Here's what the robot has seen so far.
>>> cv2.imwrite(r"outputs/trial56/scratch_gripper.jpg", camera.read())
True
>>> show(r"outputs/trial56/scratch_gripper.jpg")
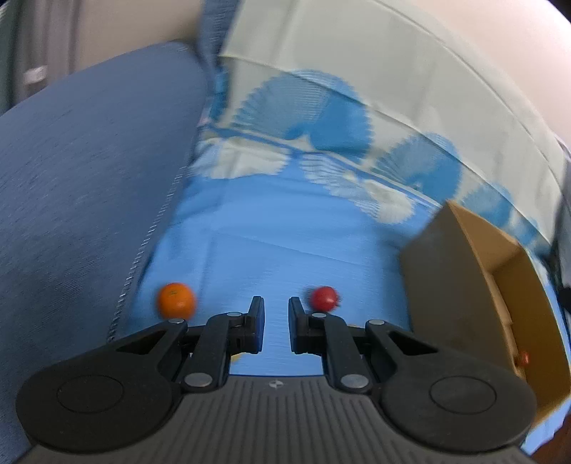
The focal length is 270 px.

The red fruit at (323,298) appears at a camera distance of 29.4 cm.
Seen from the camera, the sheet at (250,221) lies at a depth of 36.2 cm.
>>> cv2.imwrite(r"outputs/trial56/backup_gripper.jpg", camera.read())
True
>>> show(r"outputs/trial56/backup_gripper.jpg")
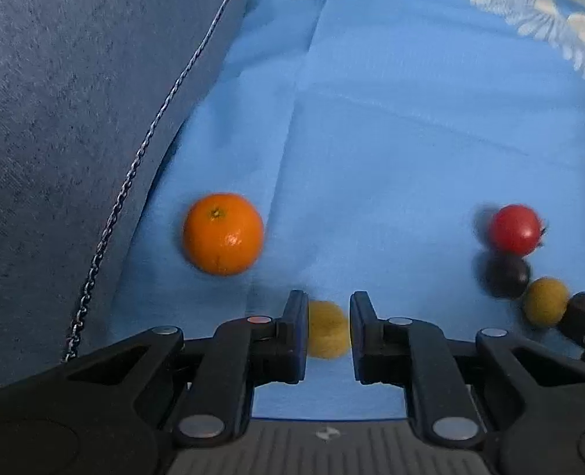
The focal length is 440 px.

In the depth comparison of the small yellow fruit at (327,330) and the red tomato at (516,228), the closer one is the small yellow fruit.
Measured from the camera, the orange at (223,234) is 19.4 cm away.
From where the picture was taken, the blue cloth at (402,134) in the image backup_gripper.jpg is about 26.4 cm away.
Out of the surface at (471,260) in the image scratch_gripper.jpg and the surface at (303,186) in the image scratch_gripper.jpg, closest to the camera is the surface at (471,260) in the image scratch_gripper.jpg.
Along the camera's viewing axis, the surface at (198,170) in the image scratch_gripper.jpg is 42.0 cm out.
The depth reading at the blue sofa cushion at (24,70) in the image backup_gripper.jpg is 10.2 cm.
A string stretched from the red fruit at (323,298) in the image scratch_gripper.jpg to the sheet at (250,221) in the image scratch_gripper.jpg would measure 14.4 cm.
